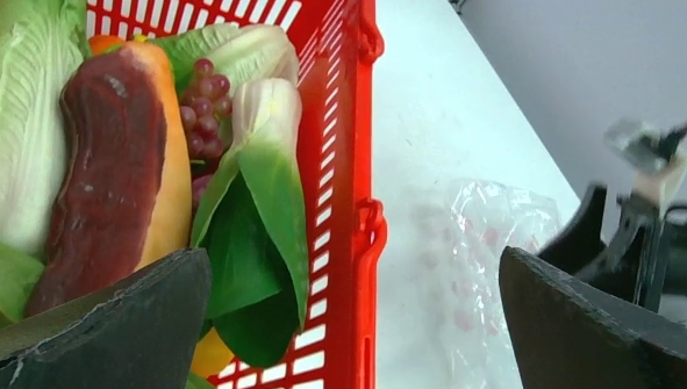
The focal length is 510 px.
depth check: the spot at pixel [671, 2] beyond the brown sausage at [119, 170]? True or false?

True.

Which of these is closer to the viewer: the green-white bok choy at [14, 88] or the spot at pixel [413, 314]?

The green-white bok choy at [14, 88].

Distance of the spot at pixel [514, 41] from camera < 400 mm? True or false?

False.

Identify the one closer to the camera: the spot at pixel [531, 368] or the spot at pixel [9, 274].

The spot at pixel [531, 368].

